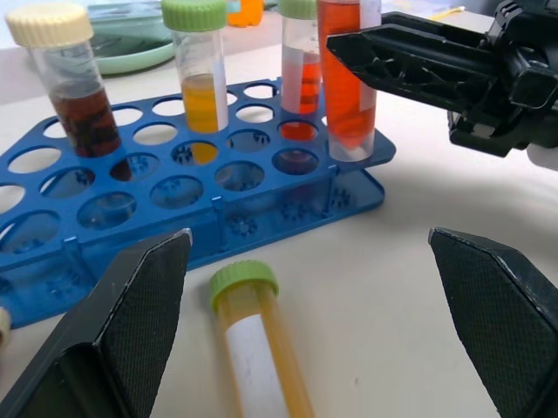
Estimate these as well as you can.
Input: Give the pixel coordinates of a red tube.
Output: column 300, row 78
Input: Do you see a cream cap anywhere?
Output: Yes
Input: Calculate the distance from the loose yellow test tube located at column 257, row 347 to the spot at column 275, row 235.
Output: 8.3cm
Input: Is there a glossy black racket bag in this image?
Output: No
